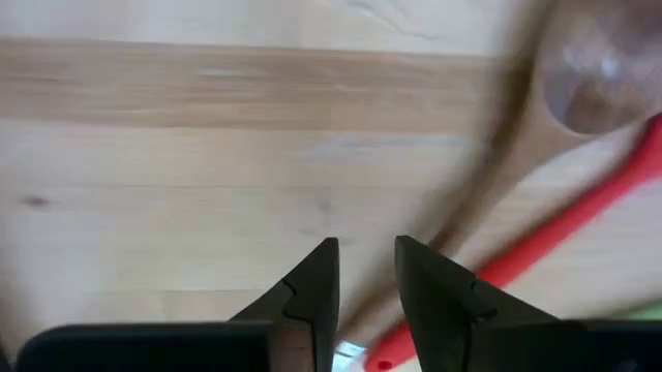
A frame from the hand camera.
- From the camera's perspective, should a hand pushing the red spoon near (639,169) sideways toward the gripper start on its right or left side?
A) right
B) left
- A
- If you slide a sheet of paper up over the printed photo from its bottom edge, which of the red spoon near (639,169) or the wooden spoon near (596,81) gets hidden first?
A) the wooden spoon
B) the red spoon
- B
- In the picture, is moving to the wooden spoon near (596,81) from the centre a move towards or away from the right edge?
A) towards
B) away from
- A
